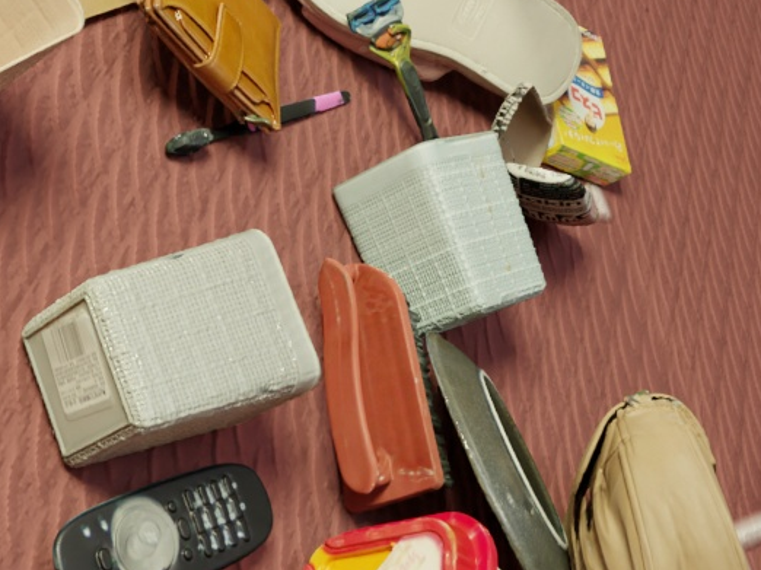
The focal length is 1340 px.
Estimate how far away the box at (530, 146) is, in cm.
95.6
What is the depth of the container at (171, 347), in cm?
68.2
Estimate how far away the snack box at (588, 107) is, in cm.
110.9
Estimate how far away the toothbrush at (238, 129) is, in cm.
86.7
